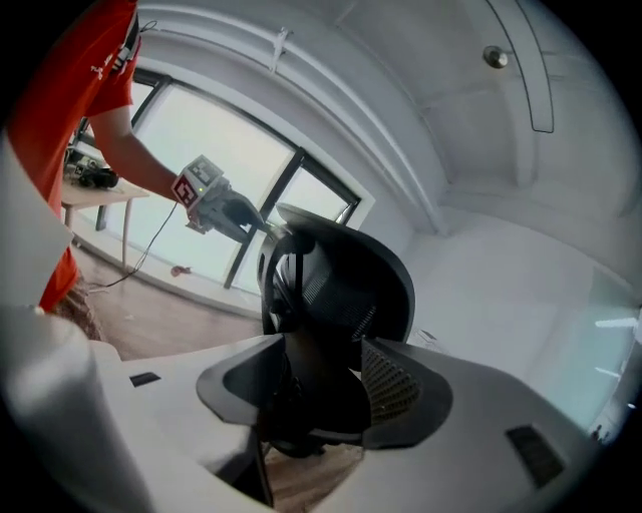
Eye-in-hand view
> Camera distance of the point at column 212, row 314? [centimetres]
122 centimetres
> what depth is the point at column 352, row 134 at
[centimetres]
117 centimetres
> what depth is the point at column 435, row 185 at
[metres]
1.95 metres
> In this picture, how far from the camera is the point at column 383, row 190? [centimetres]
172 centimetres
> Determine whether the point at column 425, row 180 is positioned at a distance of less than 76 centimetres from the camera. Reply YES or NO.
NO
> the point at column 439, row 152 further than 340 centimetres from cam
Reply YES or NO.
NO
